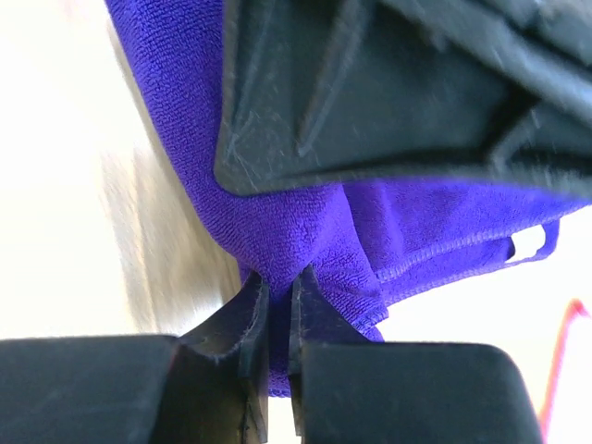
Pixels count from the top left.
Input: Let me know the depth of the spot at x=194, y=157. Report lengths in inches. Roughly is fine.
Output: 5
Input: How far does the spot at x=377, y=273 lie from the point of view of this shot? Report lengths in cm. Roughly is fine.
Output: 17
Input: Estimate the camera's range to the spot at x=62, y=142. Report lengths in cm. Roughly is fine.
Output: 14
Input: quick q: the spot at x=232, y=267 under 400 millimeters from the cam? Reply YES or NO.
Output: YES.
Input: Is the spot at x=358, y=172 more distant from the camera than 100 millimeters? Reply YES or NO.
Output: NO.
